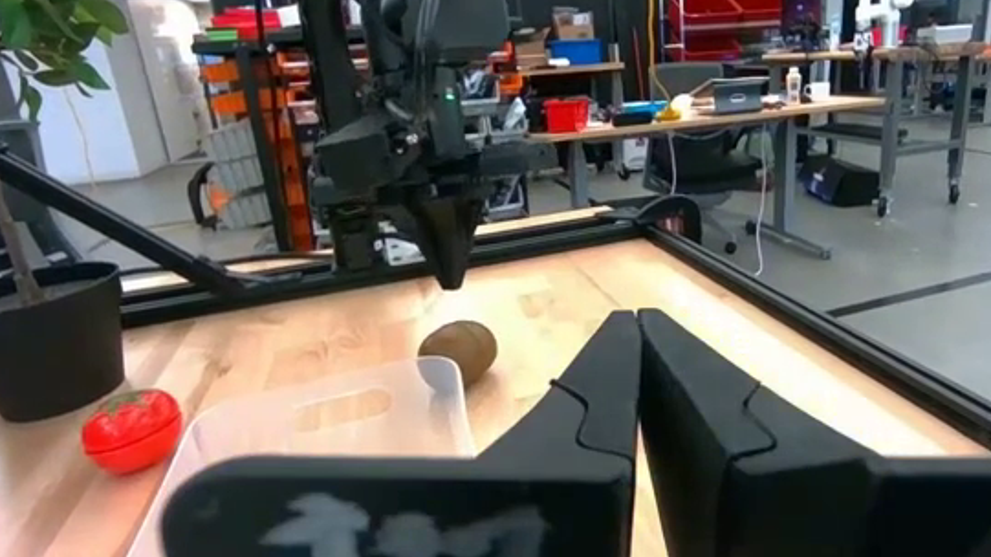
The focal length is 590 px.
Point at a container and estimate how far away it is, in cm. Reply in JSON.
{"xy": [579, 52], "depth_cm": 385.0}
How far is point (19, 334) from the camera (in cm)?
43.2
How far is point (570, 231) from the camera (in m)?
0.801
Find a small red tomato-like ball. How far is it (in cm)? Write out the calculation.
Location: (130, 431)
Opposite edges: (119, 394), (144, 467)
Size in the image = √((144 − 119)² + (467 − 394)²) = 77 px
Real size ≈ 5.1 cm
Depth = focal length × real size ÷ size in the image = 590 × 5.1 ÷ 77 = 39.1 cm
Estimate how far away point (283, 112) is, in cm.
230.8
